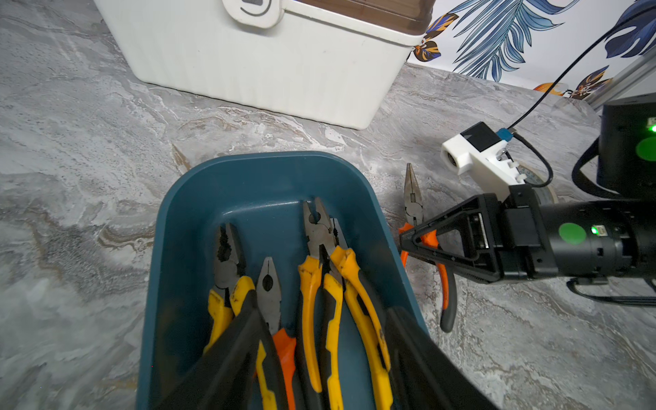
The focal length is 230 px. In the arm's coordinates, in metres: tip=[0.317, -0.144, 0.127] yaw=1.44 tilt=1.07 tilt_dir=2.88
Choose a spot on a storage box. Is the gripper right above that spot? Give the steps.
Storage box: pixel (315, 67)
Spot straight below the gripper: (293, 338)
Error right in the image ≈ -0.001 m
Error up in the image ≈ 0.232 m
Image right, in the arm's axes = (cos(yaw), sin(yaw)) = (cos(1.44), sin(1.44)) = (0.130, 0.991)
Image up, in the arm's axes = (-sin(yaw), cos(yaw)) = (-0.991, 0.130)
Move = error right × image right + error up × image up = -0.001 × (0.130, 0.991) + 0.232 × (-0.991, 0.130) = (-0.230, 0.029) m
New position = tip + move = (0.317, -0.144) + (-0.230, 0.029) = (0.087, -0.115) m
Length of the move = √((-0.230)² + 0.029²) = 0.232 m
Lined up (within 0.02 m)? 0.232 ≥ 0.02, so no
